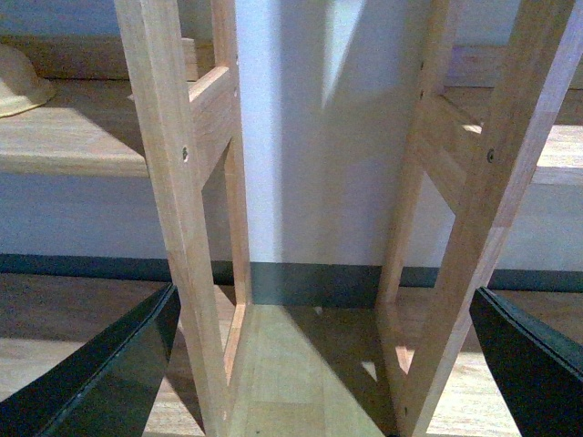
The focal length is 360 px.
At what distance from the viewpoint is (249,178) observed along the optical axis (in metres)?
0.59

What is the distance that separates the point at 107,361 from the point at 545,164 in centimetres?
34.0

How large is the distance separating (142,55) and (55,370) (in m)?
0.20

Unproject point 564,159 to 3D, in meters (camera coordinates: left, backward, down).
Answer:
(-0.227, -0.299, -0.053)

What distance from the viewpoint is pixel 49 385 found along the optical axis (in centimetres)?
6.3

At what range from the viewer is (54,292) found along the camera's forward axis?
0.69 meters

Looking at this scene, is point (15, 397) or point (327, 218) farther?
point (327, 218)

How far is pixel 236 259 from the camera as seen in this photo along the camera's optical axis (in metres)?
0.61

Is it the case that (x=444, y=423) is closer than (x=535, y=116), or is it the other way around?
(x=535, y=116)

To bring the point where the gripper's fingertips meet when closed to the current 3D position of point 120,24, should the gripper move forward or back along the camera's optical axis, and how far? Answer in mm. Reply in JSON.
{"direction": "forward", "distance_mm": 108}

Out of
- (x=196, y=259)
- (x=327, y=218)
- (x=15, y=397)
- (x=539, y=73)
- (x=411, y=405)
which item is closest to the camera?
(x=15, y=397)

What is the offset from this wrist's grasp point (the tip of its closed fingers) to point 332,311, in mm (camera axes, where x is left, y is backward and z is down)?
(-75, -631, 156)

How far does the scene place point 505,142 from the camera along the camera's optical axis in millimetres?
268

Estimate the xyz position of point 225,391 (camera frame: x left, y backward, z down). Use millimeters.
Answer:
(90, -495, 229)

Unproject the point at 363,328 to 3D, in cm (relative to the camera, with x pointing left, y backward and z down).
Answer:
(-13.8, -69.8, 20.1)

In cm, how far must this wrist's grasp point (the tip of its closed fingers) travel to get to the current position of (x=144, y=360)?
4.8

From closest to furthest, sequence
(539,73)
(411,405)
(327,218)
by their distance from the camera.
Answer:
(539,73) < (411,405) < (327,218)

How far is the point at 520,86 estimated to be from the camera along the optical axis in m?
0.24

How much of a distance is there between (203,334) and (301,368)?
0.32m

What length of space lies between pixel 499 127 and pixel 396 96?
263 mm

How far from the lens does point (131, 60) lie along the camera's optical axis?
0.22 meters

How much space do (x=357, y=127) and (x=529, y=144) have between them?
310 millimetres

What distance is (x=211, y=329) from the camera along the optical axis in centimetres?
39.0

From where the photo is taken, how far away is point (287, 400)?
0.58 metres

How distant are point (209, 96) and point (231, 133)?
0.12 m

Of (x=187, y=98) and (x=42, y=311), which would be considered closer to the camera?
(x=187, y=98)

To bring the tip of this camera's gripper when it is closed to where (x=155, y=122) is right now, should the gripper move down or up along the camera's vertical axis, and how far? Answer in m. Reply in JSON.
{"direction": "up", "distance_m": 0.087}
